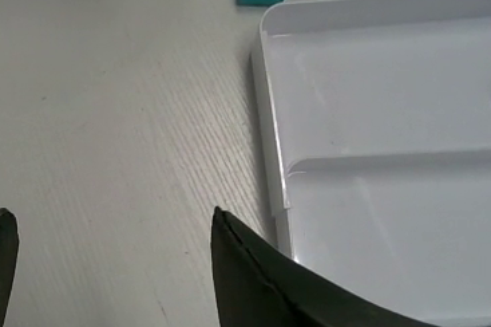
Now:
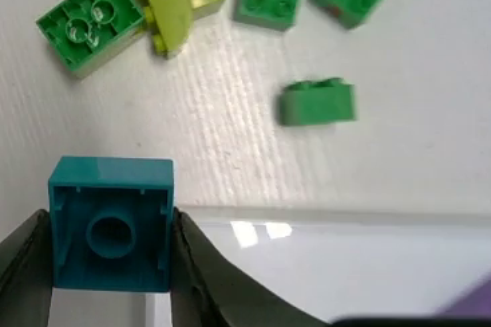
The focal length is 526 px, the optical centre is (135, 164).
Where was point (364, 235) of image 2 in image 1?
[426, 37]
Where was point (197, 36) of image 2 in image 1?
out of view
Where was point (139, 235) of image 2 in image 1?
moved
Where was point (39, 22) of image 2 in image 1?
out of view
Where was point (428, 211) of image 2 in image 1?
[472, 13]
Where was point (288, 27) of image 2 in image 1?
out of view
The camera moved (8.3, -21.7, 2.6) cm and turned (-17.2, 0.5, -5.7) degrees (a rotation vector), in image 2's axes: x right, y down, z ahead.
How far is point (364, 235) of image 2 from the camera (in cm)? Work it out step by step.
In image 1: (426, 37)
Lens distortion: small
Corrected for the turn = (426, 37) rotated by (17.2, -0.5, 5.7) degrees = (475, -113)
Parallax in y = -113 − 235 = -348 px
Pixels from centre = -113 − 164 = -277 px
Depth = (focal length × move down − pixels from centre × move ahead) / parallax = (526 × (-21.7) − (-277) × 2.6) / (-348) = (-11414.2 − (-720.2)) / (-348) = -10694 / (-348) = 30.7 cm
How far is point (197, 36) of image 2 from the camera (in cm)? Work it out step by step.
In image 1: out of view, so can't triangulate
Depth by eye ≈ 30.6 cm
